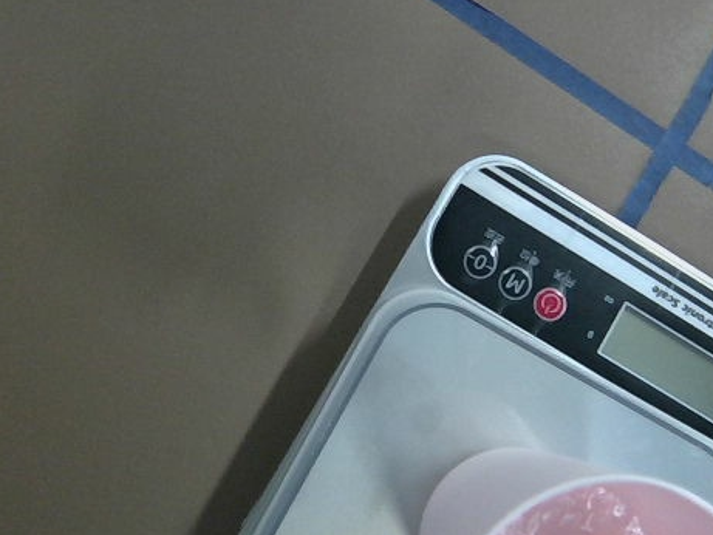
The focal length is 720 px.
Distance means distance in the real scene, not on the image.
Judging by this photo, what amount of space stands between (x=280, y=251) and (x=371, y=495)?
9.1 cm

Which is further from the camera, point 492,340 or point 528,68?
point 528,68

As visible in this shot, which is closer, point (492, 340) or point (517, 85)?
point (492, 340)

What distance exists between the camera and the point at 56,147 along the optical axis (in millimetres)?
260

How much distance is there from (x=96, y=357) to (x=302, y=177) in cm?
9.6

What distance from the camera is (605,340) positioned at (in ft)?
0.823

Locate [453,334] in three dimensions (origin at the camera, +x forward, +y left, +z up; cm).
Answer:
(23.5, -3.2, -2.2)

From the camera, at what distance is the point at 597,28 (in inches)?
10.71

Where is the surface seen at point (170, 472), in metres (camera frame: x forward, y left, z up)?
(0.258, 0.065, -0.072)

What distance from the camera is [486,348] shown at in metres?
0.235

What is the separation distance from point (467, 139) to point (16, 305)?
170mm

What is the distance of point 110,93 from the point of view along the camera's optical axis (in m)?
0.262

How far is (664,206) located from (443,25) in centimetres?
11.0

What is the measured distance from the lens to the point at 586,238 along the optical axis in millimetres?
253

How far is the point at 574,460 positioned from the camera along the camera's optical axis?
9.07 inches

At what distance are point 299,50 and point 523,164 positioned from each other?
9.2 centimetres

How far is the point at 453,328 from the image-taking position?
0.772 ft

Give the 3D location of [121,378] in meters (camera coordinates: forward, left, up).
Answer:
(0.258, 0.082, -0.039)

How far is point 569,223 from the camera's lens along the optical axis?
0.830 ft

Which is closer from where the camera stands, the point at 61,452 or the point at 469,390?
the point at 469,390
